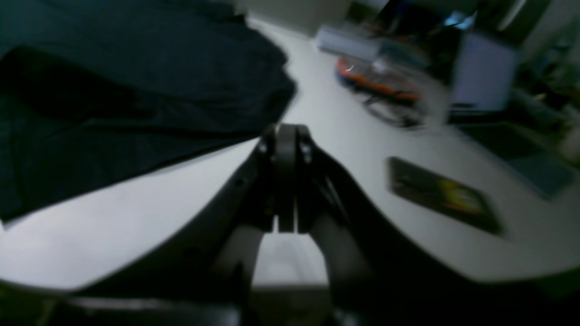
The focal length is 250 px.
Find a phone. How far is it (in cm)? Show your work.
Location: (441, 192)
Edge pixels: (389, 173), (496, 216)
Apparent size = √((496 − 389)² + (216 − 173)²) = 115 px
Real size ≈ 16.1 cm
Distance = focal length × real size ÷ apparent size = 250 × 16.1 ÷ 115 = 35.0 cm
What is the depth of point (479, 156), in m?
0.485
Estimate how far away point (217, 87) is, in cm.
39.4
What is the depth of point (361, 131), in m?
0.433
